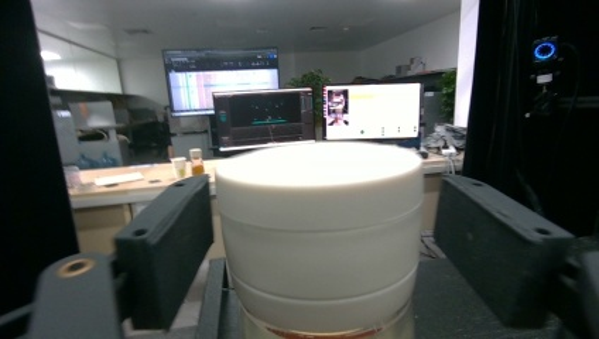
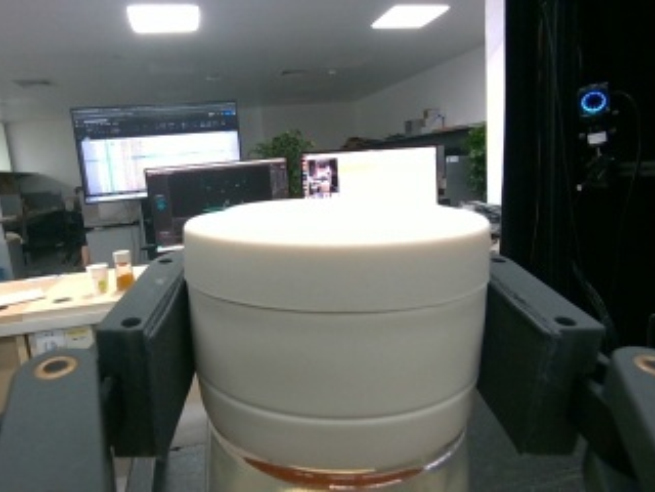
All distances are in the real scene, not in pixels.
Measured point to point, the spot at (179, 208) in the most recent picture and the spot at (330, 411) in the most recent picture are 1.63 meters apart.
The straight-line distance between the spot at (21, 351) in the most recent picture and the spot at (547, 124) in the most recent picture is 1.55 meters.
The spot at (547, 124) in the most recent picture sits 1.17 meters from the camera.
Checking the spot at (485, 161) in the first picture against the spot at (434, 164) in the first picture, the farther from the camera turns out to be the spot at (434, 164) in the first picture.
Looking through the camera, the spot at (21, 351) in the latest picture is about 1.18 meters away.
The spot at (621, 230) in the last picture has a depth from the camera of 1.14 meters.
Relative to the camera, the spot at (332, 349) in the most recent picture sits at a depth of 0.07 meters.
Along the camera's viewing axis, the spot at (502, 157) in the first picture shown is 1.11 meters out.
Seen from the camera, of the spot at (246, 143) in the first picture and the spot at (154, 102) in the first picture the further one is the spot at (154, 102) in the first picture.
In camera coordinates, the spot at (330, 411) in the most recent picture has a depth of 0.07 meters.
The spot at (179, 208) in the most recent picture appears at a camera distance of 1.59 meters.
